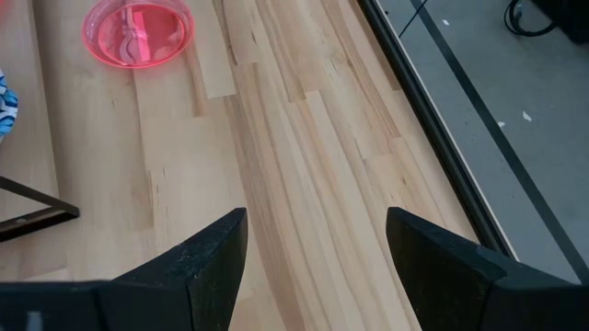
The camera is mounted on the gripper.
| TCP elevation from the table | 25 cm |
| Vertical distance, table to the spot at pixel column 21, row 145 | 4 cm |
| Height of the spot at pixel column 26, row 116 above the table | 4 cm |
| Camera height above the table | 36 cm |
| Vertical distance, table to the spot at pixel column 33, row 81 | 4 cm |
